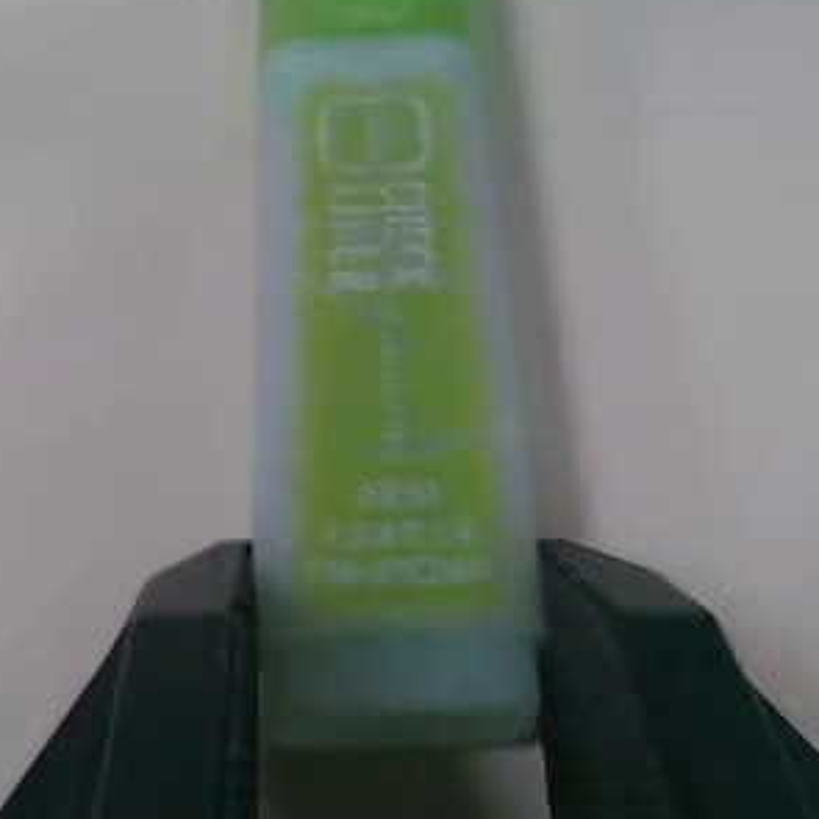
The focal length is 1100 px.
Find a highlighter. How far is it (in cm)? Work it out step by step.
Position in the image: (381, 301)
Edge pixels: (258, 305), (502, 293)
Size in the image = sqrt((502 - 258)^2 + (305 - 293)^2) = 244 px
Real size: about 2.2 cm
Distance from the camera = focal length * real size / size in the image = 1100 * 2.2 / 244 = 9.9 cm
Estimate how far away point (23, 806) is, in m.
0.065
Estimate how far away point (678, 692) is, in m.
0.069
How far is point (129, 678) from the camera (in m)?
0.071
